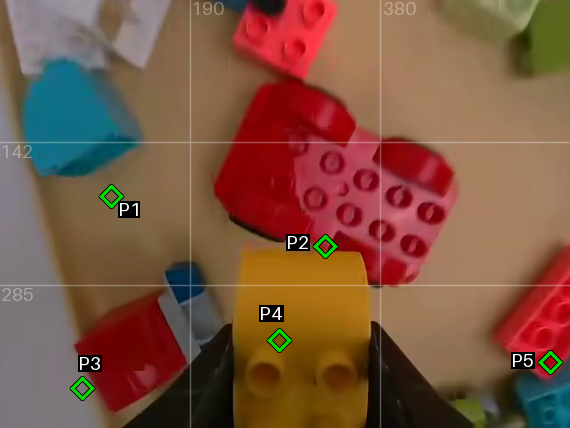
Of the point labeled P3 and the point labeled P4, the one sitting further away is the point labeled P3.
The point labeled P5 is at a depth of 170 mm.
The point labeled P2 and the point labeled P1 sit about 96 mm from each other.
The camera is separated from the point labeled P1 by 152 mm.
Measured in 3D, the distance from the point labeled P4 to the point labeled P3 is 140 mm.
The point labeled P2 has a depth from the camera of 141 mm.
